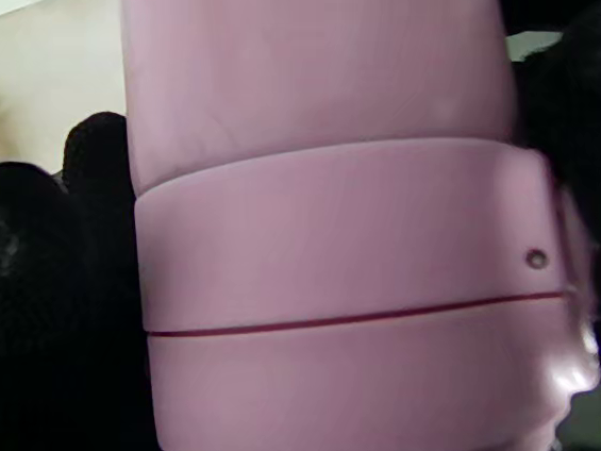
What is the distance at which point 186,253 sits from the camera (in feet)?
0.257

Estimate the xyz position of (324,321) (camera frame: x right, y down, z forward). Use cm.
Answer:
(0.3, 1.2, 7.2)

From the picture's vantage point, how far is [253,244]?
2.91 inches

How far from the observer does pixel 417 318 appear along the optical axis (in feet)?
0.236

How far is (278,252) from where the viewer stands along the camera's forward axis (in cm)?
7.3

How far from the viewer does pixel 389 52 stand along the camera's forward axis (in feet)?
0.250

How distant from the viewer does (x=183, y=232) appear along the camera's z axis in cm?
7.8

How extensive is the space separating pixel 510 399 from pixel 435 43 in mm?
47

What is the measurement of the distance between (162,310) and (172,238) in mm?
10

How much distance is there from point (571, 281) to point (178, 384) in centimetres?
5.5

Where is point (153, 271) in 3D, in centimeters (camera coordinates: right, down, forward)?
(-2.1, 0.6, 8.2)

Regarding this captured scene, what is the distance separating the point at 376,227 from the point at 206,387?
3.0cm

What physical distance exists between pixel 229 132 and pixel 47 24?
1.680 ft

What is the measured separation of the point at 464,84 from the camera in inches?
3.15

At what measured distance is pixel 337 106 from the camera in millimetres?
75

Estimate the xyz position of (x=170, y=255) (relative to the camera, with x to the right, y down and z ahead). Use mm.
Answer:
(-18, 4, 80)

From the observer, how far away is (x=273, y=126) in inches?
3.01

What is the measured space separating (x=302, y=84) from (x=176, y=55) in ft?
0.063
